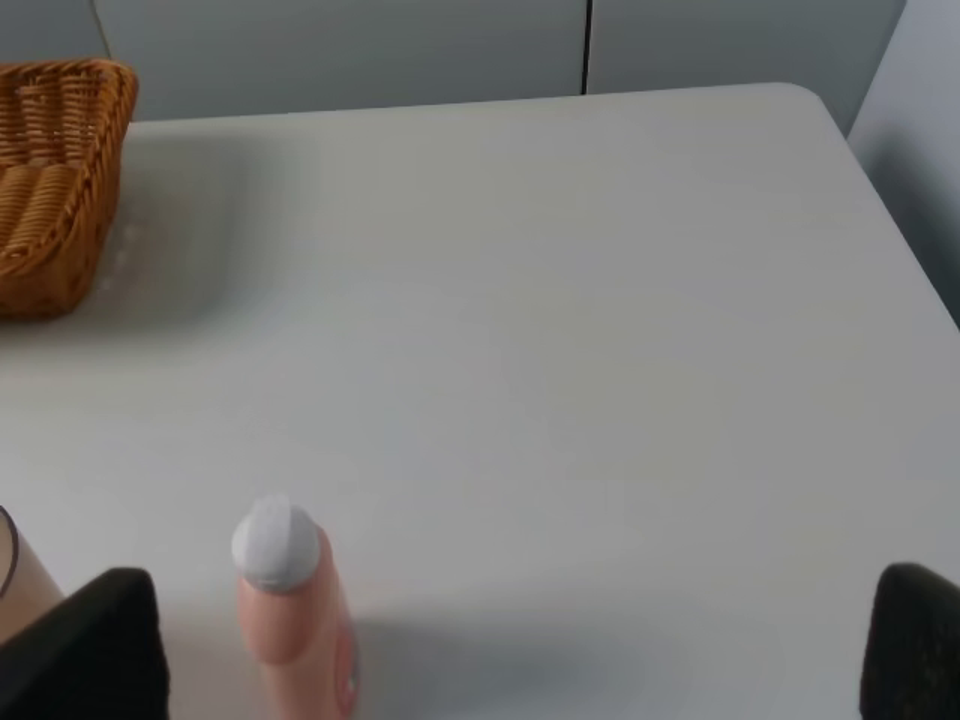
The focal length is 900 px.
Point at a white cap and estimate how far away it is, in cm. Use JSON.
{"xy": [276, 540], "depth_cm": 30.2}
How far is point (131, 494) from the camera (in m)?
0.441
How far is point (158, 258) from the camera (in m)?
0.552
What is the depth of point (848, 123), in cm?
82.8
